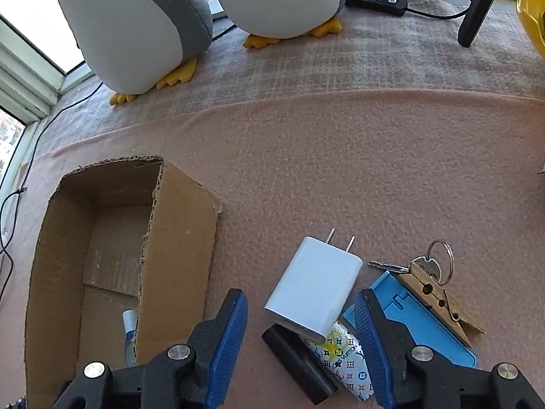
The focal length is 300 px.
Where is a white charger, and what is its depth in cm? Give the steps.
Pixel: (307, 299)
Edges: (288, 266), (348, 296)
Size in the image = √((348 - 288)² + (296 - 266)²) = 67 px
Physical size ≈ 3.4 cm
Distance = focal length · physical size / size in the image = 300 · 3.4 / 67 = 15.2 cm
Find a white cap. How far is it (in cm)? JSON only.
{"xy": [129, 316], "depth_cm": 18.6}
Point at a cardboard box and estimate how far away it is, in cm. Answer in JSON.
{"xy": [127, 234], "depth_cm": 22.5}
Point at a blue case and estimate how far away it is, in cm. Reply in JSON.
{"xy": [400, 307], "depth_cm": 15.0}
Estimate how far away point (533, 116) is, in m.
0.160
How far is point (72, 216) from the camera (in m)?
0.222
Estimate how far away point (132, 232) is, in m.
0.223
